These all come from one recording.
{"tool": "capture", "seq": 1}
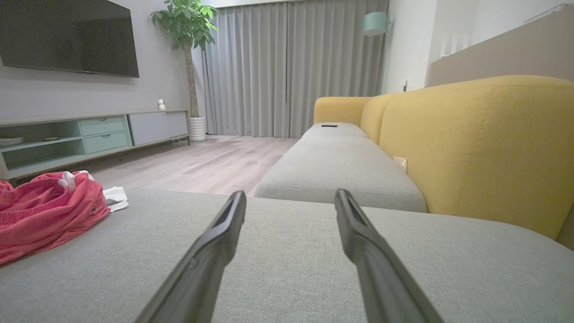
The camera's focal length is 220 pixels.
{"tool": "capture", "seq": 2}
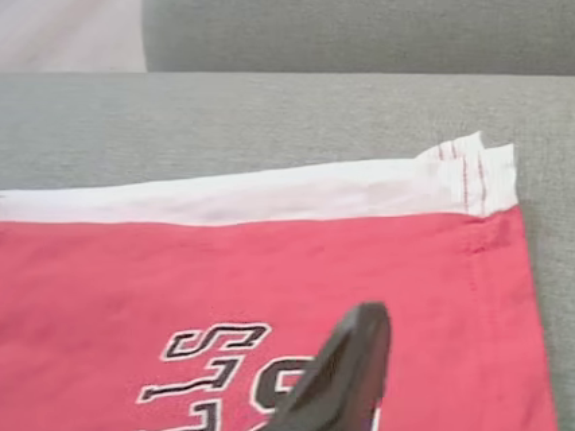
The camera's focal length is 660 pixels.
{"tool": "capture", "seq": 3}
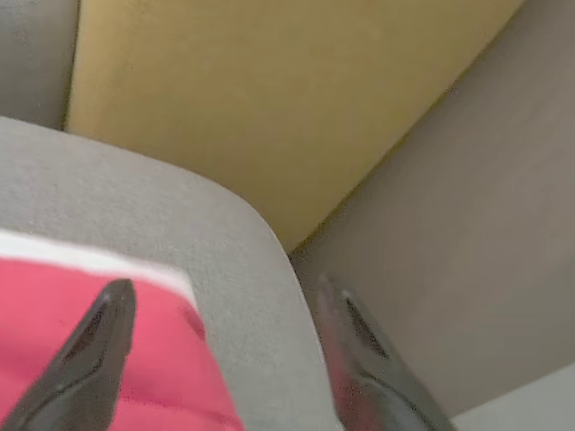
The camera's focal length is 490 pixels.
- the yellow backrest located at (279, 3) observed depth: 0.35 m
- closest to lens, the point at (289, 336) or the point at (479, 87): The point at (289, 336)
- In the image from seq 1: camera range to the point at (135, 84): 2.66 m
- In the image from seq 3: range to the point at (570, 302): 0.39 m
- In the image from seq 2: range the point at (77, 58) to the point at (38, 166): 1.04 m
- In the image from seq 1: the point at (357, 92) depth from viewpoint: 3.58 m
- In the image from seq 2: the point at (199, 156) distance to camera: 0.28 m
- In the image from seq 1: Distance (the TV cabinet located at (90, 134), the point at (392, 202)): 2.42 m
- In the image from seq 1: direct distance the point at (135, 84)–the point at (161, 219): 3.03 m
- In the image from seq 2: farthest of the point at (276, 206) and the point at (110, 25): The point at (110, 25)
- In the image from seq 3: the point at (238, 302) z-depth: 0.28 m
